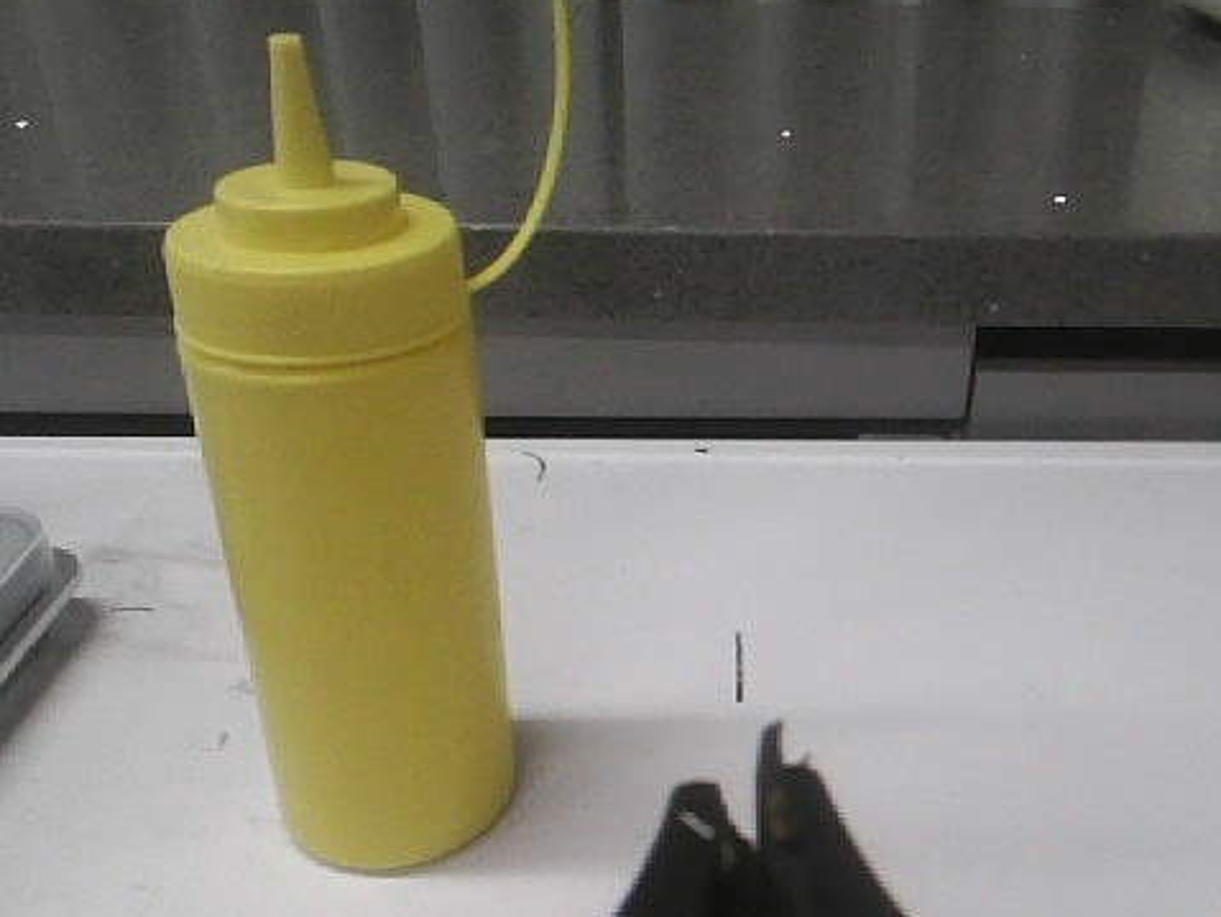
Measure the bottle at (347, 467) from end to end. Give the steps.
Actual size ≈ 19.4 cm
Endpoints: (278, 36), (411, 865)
Size in the image = √((411 − 278)² + (865 − 36)²) = 840 px
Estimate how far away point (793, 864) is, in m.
0.094
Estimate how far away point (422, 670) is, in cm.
27.9
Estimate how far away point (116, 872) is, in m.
0.323
